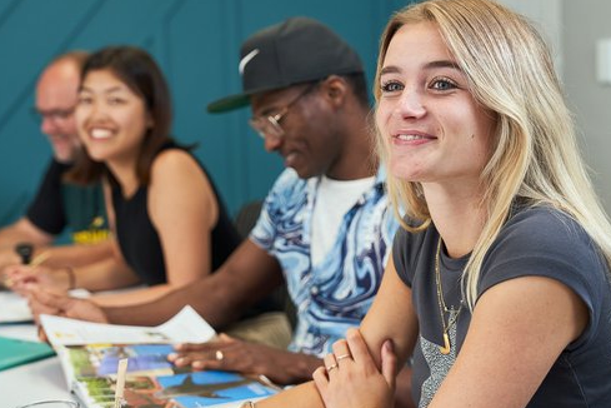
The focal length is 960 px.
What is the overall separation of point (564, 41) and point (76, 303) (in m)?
1.98

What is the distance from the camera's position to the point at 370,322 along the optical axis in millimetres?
1490

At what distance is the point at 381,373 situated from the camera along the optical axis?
4.75 ft

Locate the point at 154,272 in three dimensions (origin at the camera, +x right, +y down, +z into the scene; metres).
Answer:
(-0.40, 0.18, 2.57)

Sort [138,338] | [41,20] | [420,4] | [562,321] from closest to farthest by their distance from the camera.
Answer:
[562,321] → [420,4] → [138,338] → [41,20]

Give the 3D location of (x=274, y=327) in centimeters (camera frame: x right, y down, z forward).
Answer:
(-8, 30, 237)

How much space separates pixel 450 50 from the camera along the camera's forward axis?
4.03ft

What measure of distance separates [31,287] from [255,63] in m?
0.70

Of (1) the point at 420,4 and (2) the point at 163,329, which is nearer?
(1) the point at 420,4

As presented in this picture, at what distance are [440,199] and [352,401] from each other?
12.0 inches

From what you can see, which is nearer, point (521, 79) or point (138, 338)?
point (521, 79)

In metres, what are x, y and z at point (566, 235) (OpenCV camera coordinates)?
(0.31, 0.04, 1.14)

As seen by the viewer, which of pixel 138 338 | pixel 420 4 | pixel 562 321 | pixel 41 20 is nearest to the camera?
pixel 562 321

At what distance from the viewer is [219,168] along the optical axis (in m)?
3.92

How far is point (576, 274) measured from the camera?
3.60 ft

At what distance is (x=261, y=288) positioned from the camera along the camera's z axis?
2220 millimetres

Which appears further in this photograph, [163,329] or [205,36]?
[205,36]

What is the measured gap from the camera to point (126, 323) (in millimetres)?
2051

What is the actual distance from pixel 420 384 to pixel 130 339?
0.64 m

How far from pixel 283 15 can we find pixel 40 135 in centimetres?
108

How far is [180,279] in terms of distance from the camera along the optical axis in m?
2.35

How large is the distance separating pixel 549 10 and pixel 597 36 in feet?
2.52

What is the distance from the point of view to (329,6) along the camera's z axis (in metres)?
4.02
